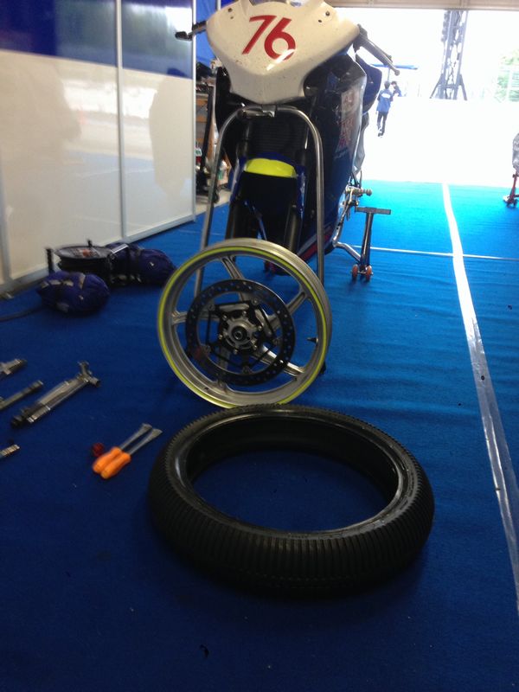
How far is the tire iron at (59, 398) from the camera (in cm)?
178.3
